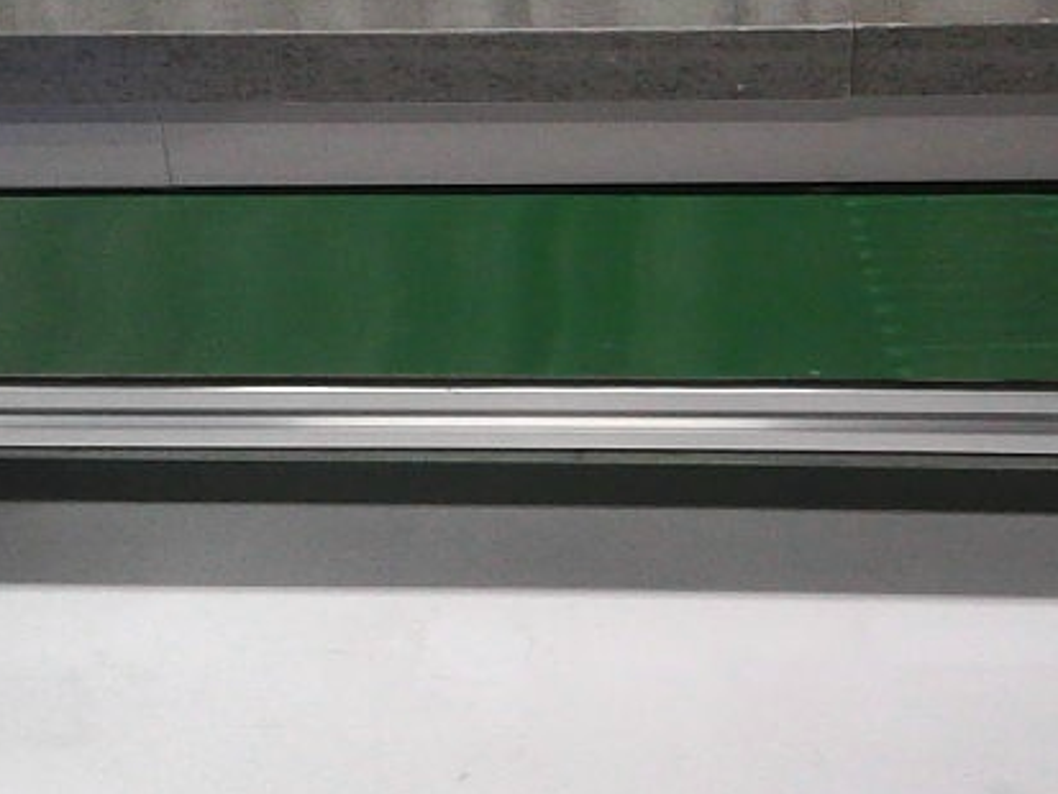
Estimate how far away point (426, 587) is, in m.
0.38
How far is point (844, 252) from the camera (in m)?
0.43
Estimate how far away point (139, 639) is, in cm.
36.3
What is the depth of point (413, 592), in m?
0.38
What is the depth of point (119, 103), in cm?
68.7
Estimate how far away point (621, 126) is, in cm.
68.8
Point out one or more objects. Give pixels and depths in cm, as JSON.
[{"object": "aluminium conveyor side rail", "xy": [482, 421], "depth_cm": 36.7}]
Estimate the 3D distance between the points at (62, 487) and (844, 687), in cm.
27.5
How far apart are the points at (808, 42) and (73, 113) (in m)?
0.40
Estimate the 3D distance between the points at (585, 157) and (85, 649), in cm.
40.3
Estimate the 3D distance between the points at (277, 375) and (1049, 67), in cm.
44.3
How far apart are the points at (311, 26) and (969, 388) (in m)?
0.44
